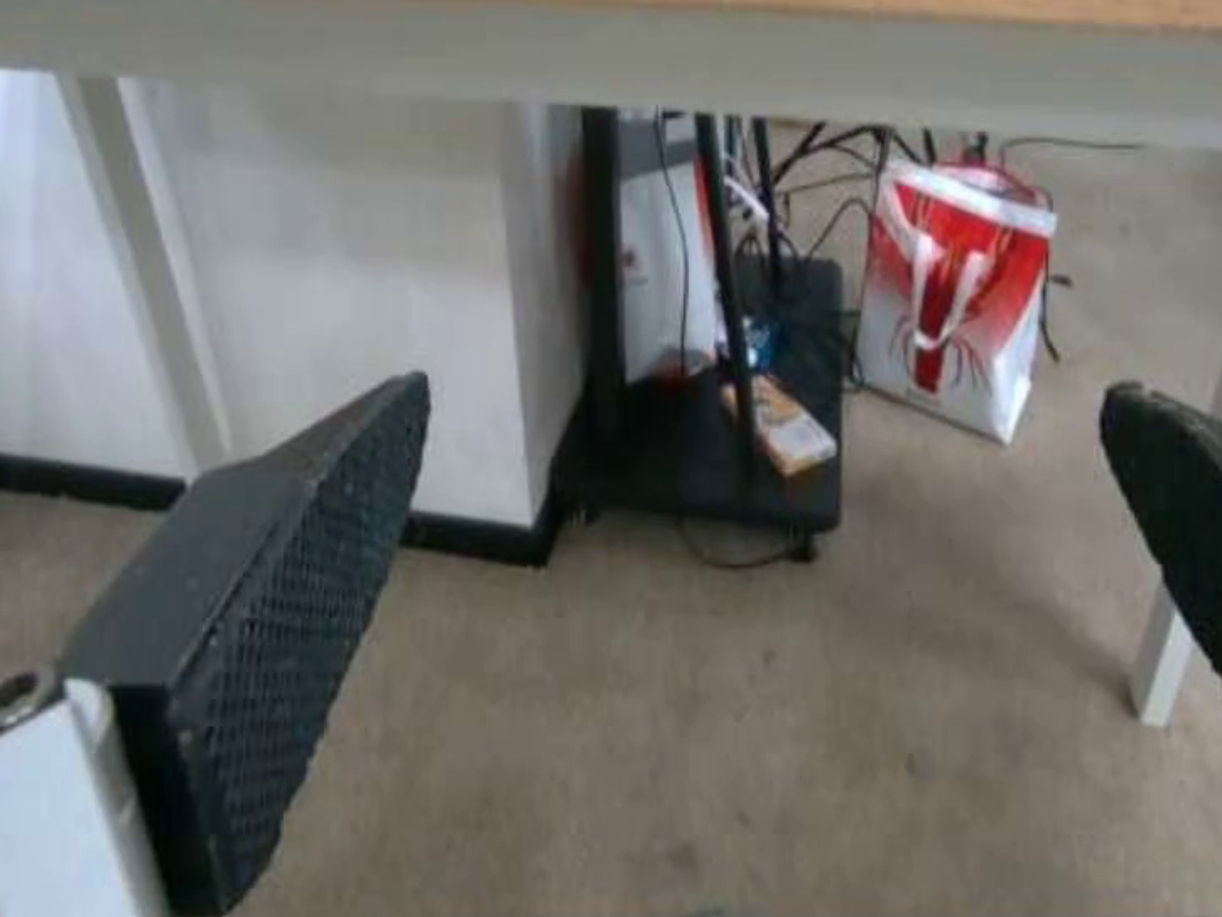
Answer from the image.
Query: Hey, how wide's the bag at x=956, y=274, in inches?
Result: Approximately 11.2 inches.
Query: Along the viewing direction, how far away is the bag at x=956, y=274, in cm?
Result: Approximately 131.0 centimeters.
